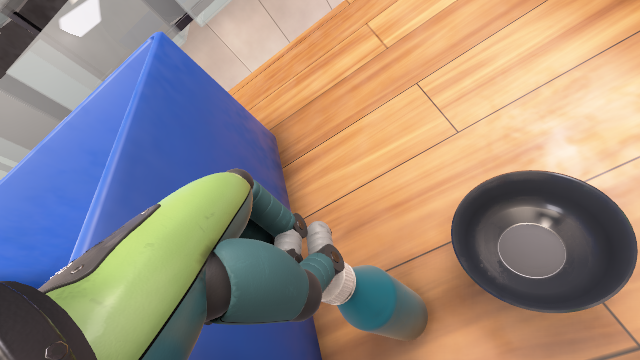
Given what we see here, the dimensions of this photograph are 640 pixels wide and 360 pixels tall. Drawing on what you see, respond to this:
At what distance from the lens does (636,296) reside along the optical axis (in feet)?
0.749

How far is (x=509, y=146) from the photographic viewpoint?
339 millimetres

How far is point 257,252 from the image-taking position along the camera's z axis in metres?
0.100

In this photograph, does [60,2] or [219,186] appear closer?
[219,186]

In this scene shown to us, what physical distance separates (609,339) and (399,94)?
38.0 cm

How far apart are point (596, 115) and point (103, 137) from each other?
28.48 inches

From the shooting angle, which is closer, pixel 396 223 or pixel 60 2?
pixel 396 223

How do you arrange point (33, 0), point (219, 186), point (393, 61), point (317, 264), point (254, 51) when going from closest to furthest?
1. point (219, 186)
2. point (317, 264)
3. point (393, 61)
4. point (33, 0)
5. point (254, 51)

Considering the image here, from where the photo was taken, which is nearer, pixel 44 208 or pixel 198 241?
pixel 198 241

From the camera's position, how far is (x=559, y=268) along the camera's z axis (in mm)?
256

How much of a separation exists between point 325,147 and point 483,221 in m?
0.284

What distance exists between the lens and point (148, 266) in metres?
0.075

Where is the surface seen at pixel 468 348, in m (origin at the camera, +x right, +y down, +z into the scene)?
(0.139, 0.158, 0.268)

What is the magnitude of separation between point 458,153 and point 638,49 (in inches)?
8.33

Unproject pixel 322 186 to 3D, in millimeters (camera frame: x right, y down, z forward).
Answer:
(4, 11, 468)

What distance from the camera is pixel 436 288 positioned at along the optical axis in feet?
1.007

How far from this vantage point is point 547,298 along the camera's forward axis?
0.794 ft

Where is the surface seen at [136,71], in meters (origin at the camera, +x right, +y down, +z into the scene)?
(-0.291, -0.172, 0.453)

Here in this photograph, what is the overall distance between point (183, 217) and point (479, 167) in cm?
34.7

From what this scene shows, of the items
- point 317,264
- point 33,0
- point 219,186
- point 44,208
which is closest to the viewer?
point 219,186

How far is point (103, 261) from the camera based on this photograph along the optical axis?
0.249 ft

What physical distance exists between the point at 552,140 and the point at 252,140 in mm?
411

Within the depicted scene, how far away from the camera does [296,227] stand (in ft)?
0.535
